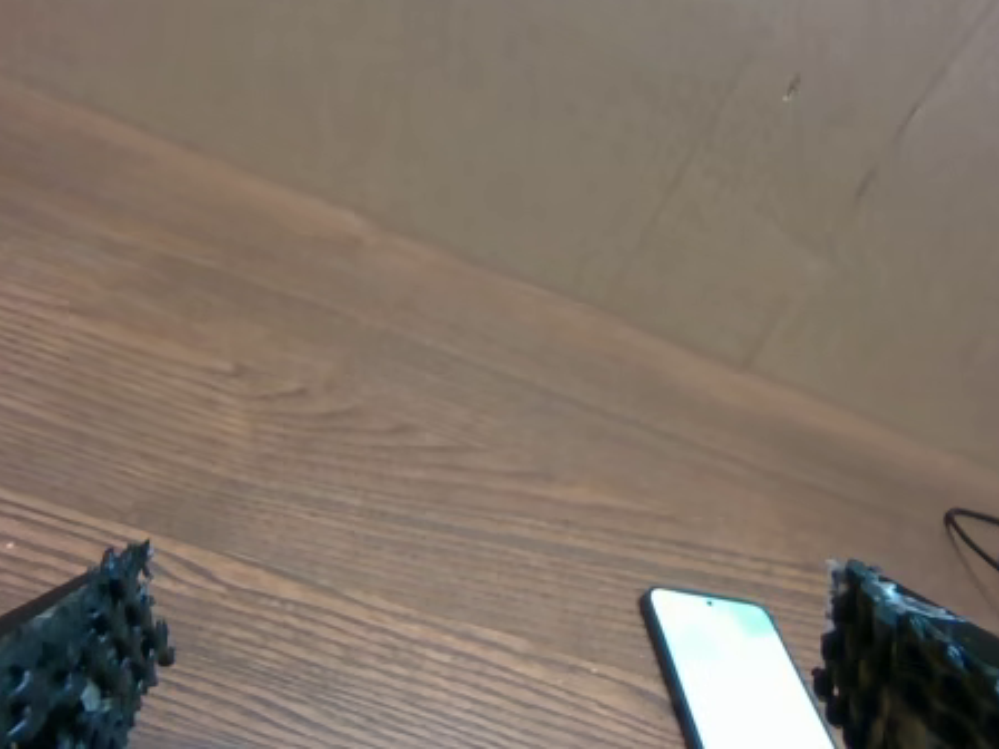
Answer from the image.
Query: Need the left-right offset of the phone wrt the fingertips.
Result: right: 11.1 centimeters
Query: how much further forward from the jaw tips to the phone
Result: approx. 15.1 centimeters
